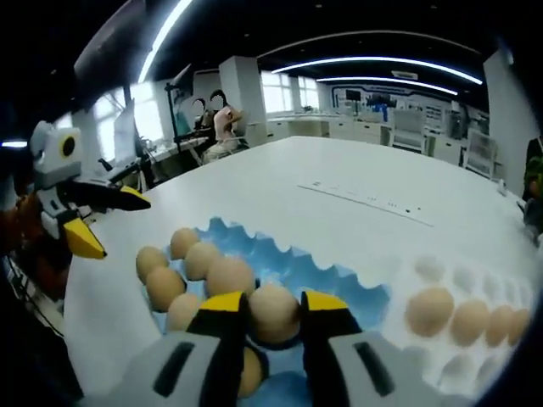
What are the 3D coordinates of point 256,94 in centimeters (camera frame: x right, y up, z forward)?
(-43.0, 290.0, 378.8)

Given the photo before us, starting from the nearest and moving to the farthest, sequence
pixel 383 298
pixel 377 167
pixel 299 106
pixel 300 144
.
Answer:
pixel 383 298, pixel 377 167, pixel 300 144, pixel 299 106

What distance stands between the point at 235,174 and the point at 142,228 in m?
0.303

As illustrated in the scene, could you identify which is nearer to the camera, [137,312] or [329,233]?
[137,312]

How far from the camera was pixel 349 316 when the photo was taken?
0.223 ft

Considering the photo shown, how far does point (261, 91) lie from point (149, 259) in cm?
486.3

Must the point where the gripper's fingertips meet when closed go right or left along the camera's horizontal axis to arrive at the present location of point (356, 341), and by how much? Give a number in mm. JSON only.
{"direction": "right", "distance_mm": 20}

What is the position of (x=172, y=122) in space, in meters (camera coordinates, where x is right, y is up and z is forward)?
(-1.021, 0.884, 1.432)

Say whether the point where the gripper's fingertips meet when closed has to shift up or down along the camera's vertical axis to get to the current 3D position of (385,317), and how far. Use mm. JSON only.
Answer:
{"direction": "down", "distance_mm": 26}

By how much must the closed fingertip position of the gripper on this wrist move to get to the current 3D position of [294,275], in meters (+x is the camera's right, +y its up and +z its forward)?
(0.009, -0.008, 0.035)

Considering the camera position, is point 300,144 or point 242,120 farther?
point 242,120

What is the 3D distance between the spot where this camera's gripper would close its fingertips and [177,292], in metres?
0.098

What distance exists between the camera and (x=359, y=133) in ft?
6.792

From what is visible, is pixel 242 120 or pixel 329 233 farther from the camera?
pixel 242 120

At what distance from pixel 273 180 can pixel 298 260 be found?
29.4cm

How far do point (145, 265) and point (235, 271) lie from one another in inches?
4.36

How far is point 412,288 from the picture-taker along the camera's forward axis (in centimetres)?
10.7

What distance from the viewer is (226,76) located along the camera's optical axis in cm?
336.5

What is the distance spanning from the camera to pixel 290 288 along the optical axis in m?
0.149

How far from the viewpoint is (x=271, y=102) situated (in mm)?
4928

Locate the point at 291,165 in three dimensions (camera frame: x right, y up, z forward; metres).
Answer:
(0.052, 0.131, 0.515)

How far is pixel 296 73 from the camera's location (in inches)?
198.10

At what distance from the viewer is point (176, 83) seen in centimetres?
127.5

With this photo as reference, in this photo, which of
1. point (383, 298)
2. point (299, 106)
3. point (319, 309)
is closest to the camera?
point (319, 309)

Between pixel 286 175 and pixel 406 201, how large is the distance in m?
0.294

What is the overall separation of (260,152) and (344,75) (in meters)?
6.614

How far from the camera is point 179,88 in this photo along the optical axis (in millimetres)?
1286
